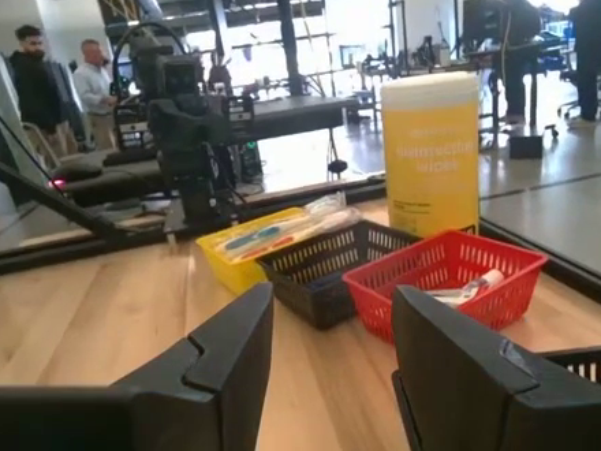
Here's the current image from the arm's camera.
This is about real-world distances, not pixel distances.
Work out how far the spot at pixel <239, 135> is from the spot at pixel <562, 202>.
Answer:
2.74 m
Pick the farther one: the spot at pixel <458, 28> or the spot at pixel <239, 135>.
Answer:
the spot at pixel <458, 28>
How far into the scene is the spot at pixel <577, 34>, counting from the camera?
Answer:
3.94 m
